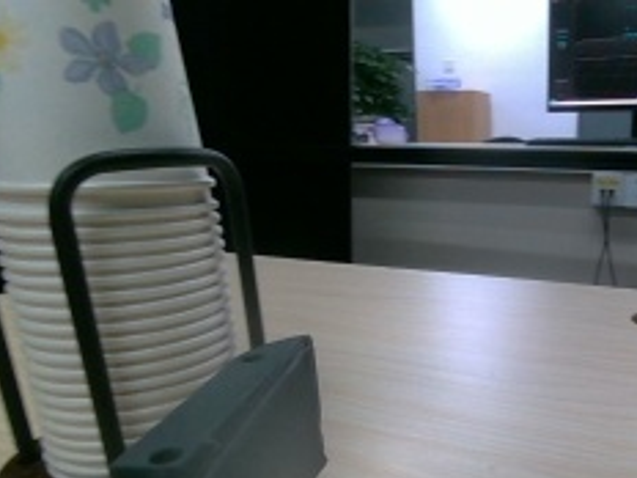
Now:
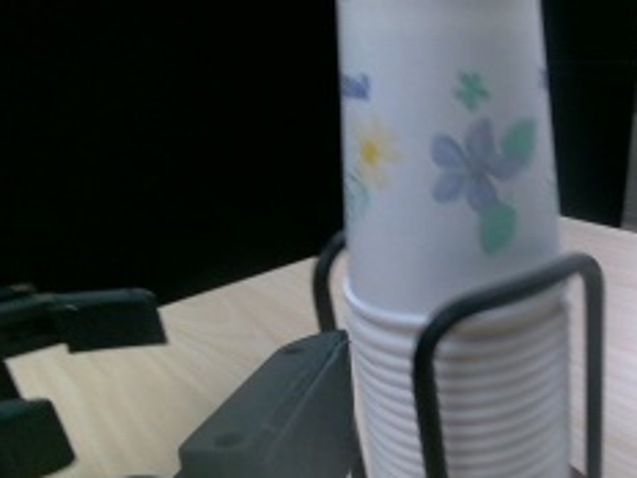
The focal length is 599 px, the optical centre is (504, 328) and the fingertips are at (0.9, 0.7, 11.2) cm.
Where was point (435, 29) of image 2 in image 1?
out of view
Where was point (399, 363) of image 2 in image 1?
[38, 234]
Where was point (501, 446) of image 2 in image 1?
[154, 313]
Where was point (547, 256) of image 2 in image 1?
[181, 144]
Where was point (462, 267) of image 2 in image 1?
[95, 140]
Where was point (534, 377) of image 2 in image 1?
[181, 251]
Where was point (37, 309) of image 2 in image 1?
out of view
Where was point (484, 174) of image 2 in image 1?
[113, 66]
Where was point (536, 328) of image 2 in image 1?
[179, 207]
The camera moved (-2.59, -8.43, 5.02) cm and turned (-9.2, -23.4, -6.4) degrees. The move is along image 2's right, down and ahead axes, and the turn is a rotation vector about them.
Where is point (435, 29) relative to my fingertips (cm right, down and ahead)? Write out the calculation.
In image 1: out of view, so can't triangulate
Depth by eye ~ 13.8 cm
Right of the camera = (x - centre x) * depth / focal length = (435 - 504) * 13.8 / 599 = -1.6 cm
Down from the camera = (y - centre y) * depth / focal length = (29 - 328) * 13.8 / 599 = -6.9 cm
From the fingertips = (right, down, depth) - fingertips = (-1.6, -6.9, 13.8) - (0.9, 0.7, 11.2) = (-2.5, -7.6, 2.6) cm
Would closing now pinch that exact spot? no
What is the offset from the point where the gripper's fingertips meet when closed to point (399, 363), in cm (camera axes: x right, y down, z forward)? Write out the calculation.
In image 1: (38, 234)
Lens distortion: small
Without the rotation = (38, 234) rotated by (9.2, 23.4, 6.4) degrees = (354, 127)
Shift in y = 127 - 363 = -236 px
Pixels from centre = 127 - 328 = -201 px
Depth = (focal length * move down - pixels from centre * move ahead) / shift = (599 * (-8.43) - (-201) * 5.02) / (-236) = (-5049.57 - (-1009.02)) / (-236) = -4040.55 / (-236) = 17.1 cm
Right of the camera = (x - centre x) * depth / focal length = (399 - 504) * 17.1 / 599 = -3.0 cm
Down from the camera = (y - centre y) * depth / focal length = (363 - 328) * 17.1 / 599 = 1.0 cm
From the fingertips = (right, down, depth) - fingertips = (-3.0, 1.0, 17.1) - (0.9, 0.7, 11.2) = (-3.9, 0.3, 5.9) cm
Would closing now pinch that exact spot? no
